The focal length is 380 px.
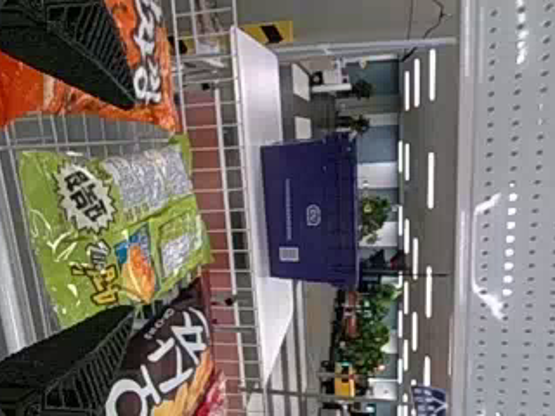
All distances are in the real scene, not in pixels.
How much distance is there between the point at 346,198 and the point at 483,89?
86.6cm

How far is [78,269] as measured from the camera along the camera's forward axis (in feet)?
0.907

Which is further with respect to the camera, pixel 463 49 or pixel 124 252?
pixel 463 49

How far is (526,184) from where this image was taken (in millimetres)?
410

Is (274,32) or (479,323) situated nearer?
(479,323)

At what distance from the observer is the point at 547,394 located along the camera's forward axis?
453 mm

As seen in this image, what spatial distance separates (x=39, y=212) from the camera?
25.8 cm

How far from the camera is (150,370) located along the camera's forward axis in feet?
1.098

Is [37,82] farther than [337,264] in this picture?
No

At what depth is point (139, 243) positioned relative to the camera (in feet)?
1.050

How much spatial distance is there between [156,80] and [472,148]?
33.9 centimetres

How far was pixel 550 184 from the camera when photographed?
405 mm

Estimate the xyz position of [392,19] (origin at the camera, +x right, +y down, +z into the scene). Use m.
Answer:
(0.583, -0.951, 1.868)

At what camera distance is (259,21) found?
2063mm

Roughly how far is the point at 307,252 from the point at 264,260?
15.8 cm

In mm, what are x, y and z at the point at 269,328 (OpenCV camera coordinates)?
(-28, 442, 1377)

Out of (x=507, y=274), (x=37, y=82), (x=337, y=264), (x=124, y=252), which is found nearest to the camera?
(x=37, y=82)

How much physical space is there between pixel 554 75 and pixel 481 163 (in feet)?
0.369

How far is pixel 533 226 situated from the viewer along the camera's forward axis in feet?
1.377

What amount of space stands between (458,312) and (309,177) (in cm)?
86.9

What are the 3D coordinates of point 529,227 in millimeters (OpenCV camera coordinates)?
(288, 23, 419)

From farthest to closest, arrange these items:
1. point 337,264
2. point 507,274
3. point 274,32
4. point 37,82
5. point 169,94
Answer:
point 274,32 > point 337,264 > point 507,274 > point 169,94 > point 37,82

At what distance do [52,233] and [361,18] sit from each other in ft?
6.571
